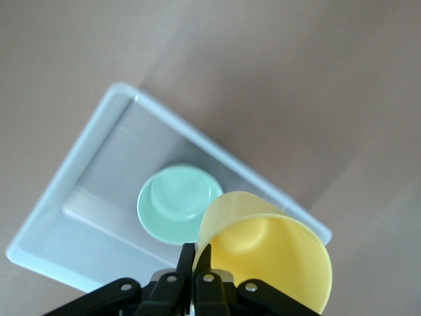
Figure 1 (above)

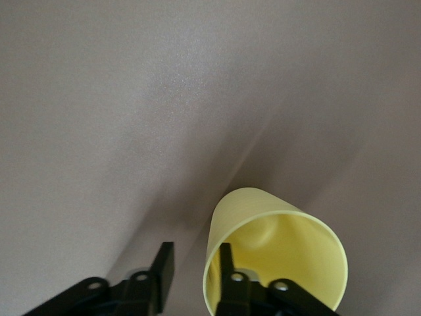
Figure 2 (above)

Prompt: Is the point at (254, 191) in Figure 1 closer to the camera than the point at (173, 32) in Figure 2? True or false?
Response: False

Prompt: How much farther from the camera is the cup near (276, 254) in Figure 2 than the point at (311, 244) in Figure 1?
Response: 3.7cm

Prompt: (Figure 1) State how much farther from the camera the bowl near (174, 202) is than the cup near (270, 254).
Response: 19.6cm

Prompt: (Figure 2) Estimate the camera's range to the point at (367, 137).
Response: 20.6cm

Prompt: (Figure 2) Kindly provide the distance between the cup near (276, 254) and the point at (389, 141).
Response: 13.1cm

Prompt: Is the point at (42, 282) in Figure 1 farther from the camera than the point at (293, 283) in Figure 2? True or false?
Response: True

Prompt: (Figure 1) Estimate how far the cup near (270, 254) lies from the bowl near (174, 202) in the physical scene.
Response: 22.2cm

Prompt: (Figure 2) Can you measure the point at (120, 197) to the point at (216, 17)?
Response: 15.5cm

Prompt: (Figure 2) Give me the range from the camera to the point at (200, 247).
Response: 21.8cm

